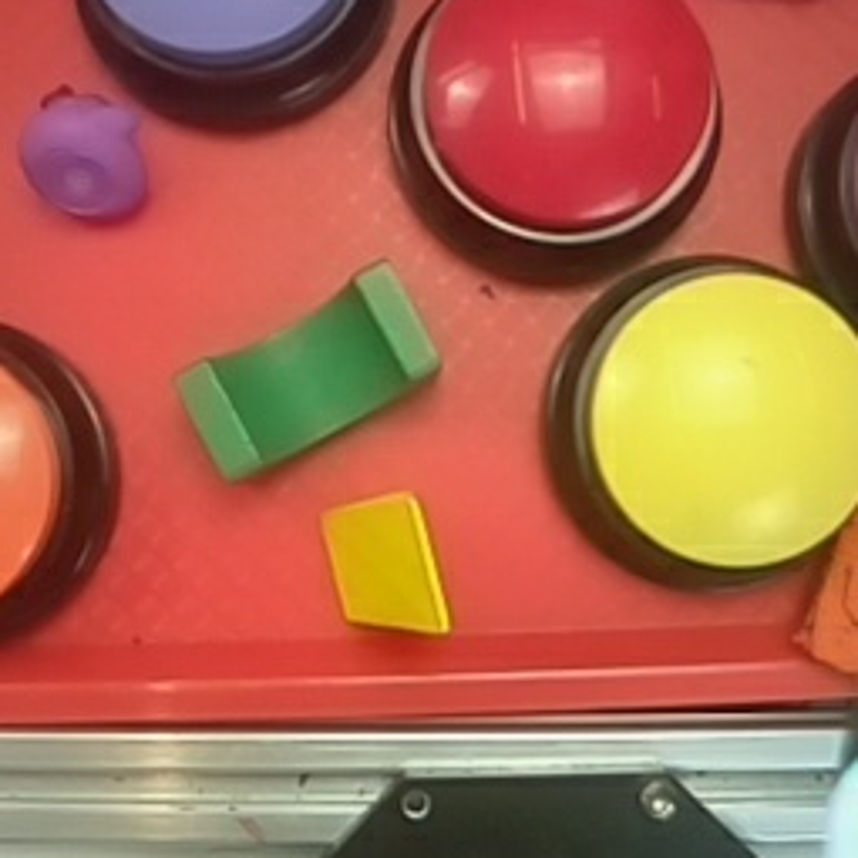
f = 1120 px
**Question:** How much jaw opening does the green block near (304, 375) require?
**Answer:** 3.0 centimetres

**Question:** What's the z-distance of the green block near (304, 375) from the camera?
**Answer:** 28.8 centimetres

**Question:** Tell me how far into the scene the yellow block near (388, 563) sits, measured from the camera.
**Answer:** 25.9 centimetres

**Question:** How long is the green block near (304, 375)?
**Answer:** 6.1 centimetres

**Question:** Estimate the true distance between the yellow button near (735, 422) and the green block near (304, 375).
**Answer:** 10.9 centimetres

